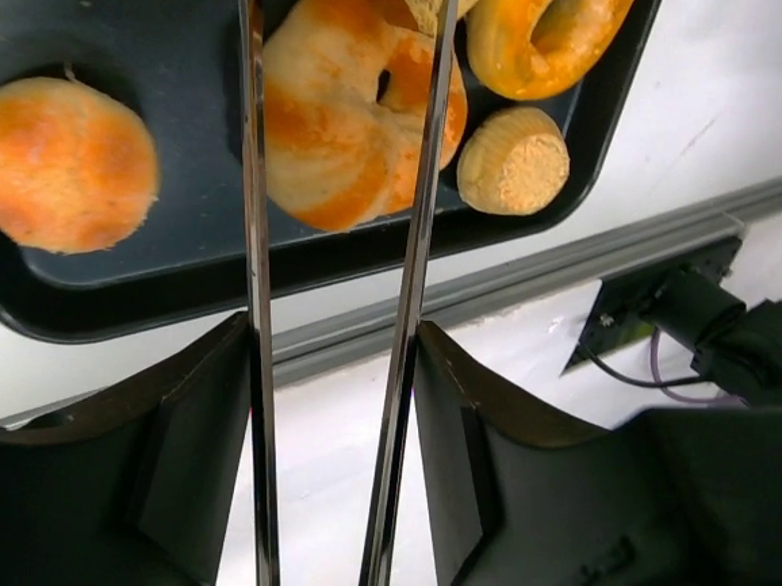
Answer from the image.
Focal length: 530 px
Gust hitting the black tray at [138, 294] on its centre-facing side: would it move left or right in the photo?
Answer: left
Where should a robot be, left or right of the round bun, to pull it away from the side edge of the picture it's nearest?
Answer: right
